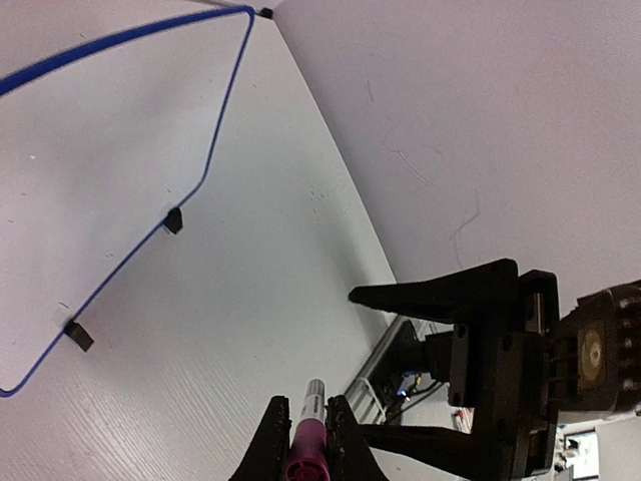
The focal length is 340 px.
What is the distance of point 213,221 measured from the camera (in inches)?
15.94

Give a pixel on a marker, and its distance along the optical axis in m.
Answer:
[304, 446], 0.076 m

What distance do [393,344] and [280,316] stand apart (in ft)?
0.891

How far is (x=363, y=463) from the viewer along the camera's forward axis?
6.0cm

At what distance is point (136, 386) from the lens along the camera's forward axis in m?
0.271

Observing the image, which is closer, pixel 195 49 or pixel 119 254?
pixel 195 49

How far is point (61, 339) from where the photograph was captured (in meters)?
0.231

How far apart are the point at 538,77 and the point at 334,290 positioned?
53.7cm

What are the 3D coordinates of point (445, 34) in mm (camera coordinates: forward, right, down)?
(548, 257, -385)

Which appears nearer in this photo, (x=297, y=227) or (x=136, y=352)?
(x=136, y=352)

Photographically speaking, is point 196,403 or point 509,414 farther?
point 196,403

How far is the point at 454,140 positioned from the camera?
61.0 centimetres

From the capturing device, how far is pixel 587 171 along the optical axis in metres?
0.481

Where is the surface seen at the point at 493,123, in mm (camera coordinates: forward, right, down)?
(558, 341, -208)

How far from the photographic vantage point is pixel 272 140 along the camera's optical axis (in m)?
0.544

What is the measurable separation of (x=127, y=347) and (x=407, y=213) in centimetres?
58.9

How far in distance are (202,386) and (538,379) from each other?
31.3 cm

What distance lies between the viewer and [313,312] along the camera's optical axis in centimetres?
49.7
